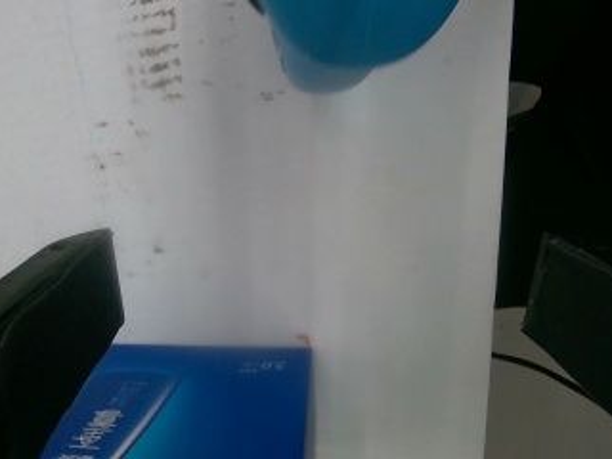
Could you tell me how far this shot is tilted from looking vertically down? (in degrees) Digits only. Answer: 14
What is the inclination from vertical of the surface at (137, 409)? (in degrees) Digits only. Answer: 0
